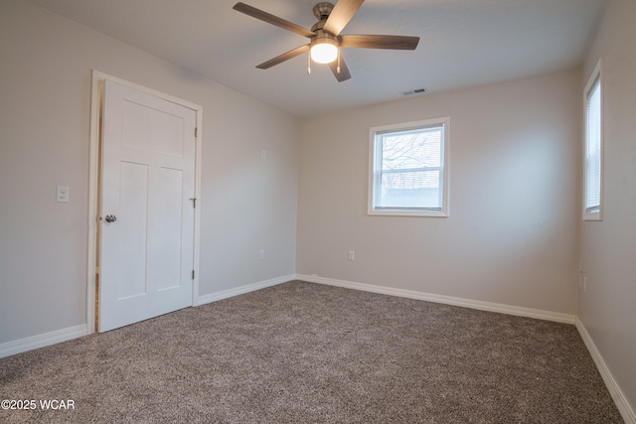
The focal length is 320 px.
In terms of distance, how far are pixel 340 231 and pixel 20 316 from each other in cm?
333

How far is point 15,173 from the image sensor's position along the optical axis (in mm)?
2213

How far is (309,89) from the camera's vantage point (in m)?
3.76

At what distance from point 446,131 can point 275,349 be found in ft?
9.80

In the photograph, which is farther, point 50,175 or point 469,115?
point 469,115

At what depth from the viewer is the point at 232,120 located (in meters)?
3.82

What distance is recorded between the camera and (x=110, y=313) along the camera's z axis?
8.78 ft

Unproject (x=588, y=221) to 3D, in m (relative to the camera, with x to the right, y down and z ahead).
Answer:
(2.22, 0.08, 2.62)

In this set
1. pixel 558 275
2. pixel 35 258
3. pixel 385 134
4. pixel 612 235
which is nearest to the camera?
pixel 612 235

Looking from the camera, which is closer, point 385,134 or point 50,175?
point 50,175

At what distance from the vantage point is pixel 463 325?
2936 mm

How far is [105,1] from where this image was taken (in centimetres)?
225

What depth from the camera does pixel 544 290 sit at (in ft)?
10.5

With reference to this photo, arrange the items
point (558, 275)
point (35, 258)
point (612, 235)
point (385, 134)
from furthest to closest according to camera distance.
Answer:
point (385, 134) → point (558, 275) → point (35, 258) → point (612, 235)

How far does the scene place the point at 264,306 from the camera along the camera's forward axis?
342cm

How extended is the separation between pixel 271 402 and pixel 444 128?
3.35 m

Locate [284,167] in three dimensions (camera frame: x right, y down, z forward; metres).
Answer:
(-0.48, -0.65, 4.65)

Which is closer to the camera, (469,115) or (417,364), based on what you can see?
(417,364)

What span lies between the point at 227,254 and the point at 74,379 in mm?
2000

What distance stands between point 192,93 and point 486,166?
325cm

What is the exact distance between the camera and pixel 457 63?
3020 mm

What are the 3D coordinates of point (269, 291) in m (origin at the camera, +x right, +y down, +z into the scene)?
(-0.62, 1.02, 4.08)

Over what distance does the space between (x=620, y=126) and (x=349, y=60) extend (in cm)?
209
